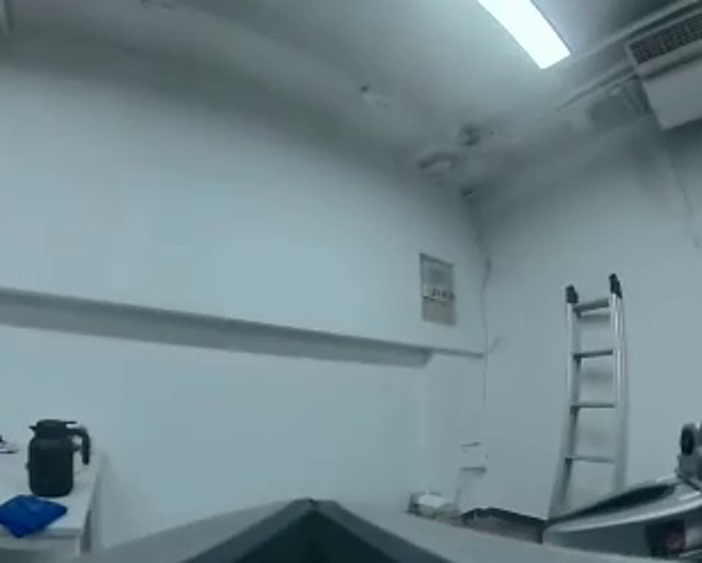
Quick one: the spot at pixel (361,488) nearer the lens than the spot at pixel (450,103)? Answer yes or no. yes
Quick one: the spot at pixel (133,62) nearer the lens than the spot at pixel (518,472)? Answer yes or no. yes
Quick one: the spot at pixel (504,276) nearer the lens than the ladder at (591,397)? Answer yes or no. no
